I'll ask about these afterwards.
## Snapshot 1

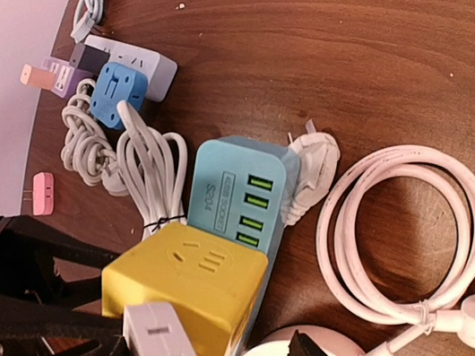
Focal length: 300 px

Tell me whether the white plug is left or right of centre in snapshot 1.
right
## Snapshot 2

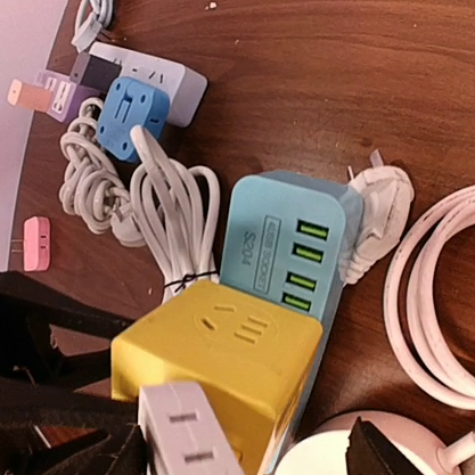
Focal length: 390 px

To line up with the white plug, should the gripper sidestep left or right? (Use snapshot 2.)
right
